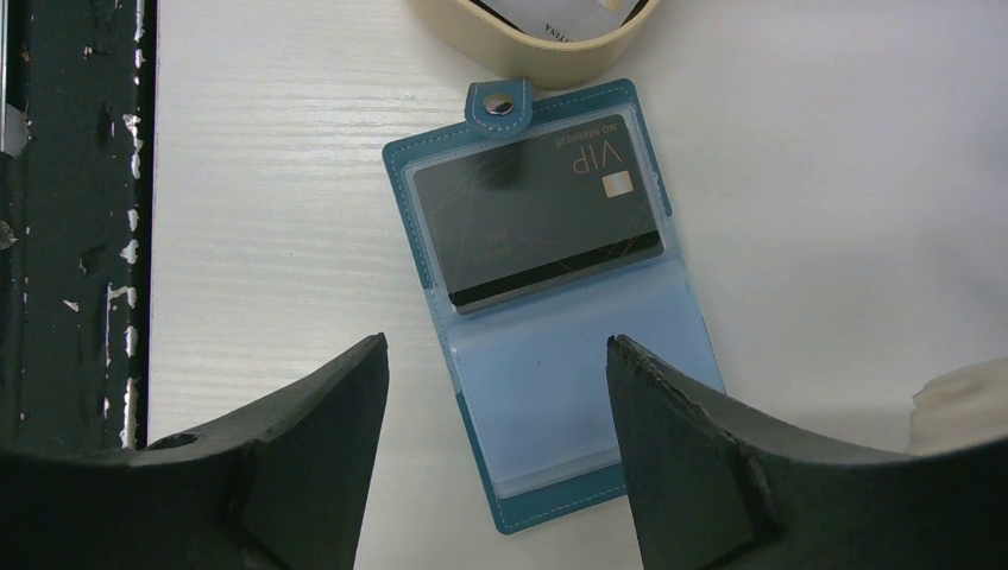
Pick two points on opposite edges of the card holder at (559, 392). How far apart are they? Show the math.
Actual span ≈ 16.4 cm
Edge pixels: (496, 81), (622, 495)
Span in the image = √((622 - 496)² + (495 - 81)²) = 433 px
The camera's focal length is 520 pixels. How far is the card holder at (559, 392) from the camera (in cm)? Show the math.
Depth = focal length · actual span / span in the image = 520 · 16.4 / 433 = 19.7 cm
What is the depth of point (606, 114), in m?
0.201
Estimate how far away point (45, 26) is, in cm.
19.2
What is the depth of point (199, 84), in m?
0.197
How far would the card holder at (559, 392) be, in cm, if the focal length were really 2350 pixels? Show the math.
Depth = focal length · actual span / span in the image = 2350 · 16.4 / 433 = 89.0 cm
